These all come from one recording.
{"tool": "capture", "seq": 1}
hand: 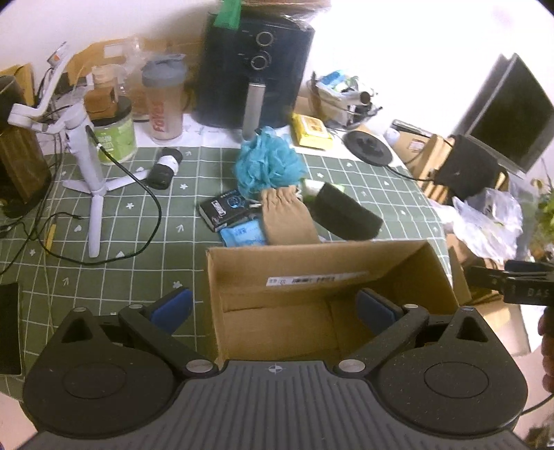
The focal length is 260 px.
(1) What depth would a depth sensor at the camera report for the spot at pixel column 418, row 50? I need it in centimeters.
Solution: approx. 70.5 cm
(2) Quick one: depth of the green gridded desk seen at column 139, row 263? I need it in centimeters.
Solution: approx. 35.2 cm
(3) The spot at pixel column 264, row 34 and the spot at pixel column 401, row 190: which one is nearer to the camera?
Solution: the spot at pixel column 264, row 34
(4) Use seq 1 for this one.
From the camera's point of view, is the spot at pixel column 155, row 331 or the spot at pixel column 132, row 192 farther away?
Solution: the spot at pixel column 132, row 192
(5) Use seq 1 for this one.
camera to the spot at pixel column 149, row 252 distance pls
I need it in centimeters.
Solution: approx. 36.7 cm
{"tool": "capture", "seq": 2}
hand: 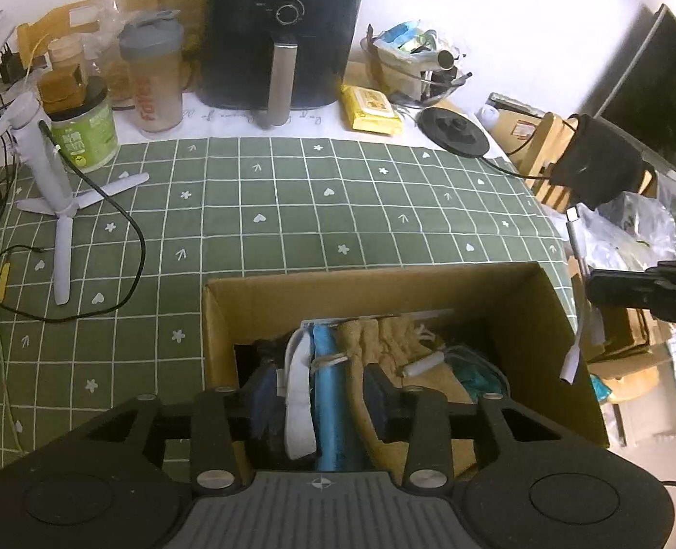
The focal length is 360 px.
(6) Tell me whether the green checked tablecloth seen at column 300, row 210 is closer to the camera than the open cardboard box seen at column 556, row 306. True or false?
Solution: false
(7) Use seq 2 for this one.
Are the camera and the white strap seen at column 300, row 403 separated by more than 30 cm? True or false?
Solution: false
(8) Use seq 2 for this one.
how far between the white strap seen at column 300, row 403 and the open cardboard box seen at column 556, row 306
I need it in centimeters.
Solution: approx. 21.3 cm
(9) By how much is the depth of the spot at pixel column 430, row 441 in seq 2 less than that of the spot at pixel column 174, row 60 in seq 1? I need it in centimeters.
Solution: 29.4 cm
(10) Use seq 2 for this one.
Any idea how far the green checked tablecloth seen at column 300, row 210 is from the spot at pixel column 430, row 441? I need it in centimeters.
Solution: approx. 40.9 cm
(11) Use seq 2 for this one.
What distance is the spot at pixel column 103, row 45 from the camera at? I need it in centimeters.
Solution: approx. 42.4 cm
